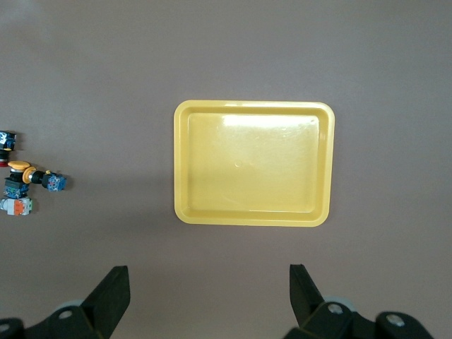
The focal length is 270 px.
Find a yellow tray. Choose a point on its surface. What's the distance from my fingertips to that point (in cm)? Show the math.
Where the fingertips would meet: at (209, 270), depth ≈ 16.4 cm
Yellow tray: at (253, 159), depth ≈ 60.0 cm
Forward = object depth - fingertip depth = 60.0 - 16.4 = 43.6 cm
Right of the fingertips ≈ 6.7 cm
Down from the fingertips ≈ -8.5 cm
Straight-line distance = √(forward² + right² + down²) = √(43.6² + 6.7² + (-8.5)²) = 44.9 cm
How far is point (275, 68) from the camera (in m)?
0.575
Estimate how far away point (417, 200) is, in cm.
59.5
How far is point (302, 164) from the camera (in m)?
0.597
